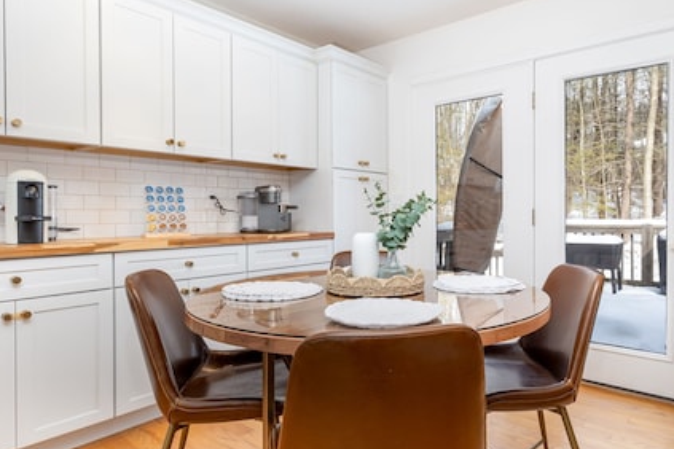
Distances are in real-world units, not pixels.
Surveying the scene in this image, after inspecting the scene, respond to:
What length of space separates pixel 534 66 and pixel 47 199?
2.88 meters

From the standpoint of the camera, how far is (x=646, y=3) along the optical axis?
247 centimetres

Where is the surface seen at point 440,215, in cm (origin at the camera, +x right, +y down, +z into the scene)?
(81, -7, 352)

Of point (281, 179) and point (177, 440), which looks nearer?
point (177, 440)

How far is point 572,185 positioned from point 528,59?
2.92 ft

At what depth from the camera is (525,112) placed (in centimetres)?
299

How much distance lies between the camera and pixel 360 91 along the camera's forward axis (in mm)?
3651

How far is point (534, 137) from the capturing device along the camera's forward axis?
2.94 meters

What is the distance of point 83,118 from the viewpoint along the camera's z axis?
2481mm

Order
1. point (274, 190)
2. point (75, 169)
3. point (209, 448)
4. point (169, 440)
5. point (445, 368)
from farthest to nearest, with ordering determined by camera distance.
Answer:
point (274, 190), point (75, 169), point (209, 448), point (169, 440), point (445, 368)

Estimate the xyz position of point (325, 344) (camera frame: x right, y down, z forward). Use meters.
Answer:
(-0.02, 0.21, 0.83)

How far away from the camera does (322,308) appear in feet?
4.61

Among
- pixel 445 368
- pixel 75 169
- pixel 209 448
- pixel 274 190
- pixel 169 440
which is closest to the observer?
pixel 445 368

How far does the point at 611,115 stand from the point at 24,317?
3131mm

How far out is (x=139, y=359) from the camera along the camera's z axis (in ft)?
8.07

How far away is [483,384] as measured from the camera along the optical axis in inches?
35.7

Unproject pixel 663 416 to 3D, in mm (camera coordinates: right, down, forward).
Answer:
(1718, 1010, 2241)

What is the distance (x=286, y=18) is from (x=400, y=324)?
2.96 m

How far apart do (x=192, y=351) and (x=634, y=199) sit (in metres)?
2.44

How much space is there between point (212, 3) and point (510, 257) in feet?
8.63

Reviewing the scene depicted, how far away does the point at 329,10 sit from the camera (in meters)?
3.30

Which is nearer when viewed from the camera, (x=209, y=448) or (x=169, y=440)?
(x=169, y=440)

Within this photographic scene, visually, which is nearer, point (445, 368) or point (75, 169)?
point (445, 368)
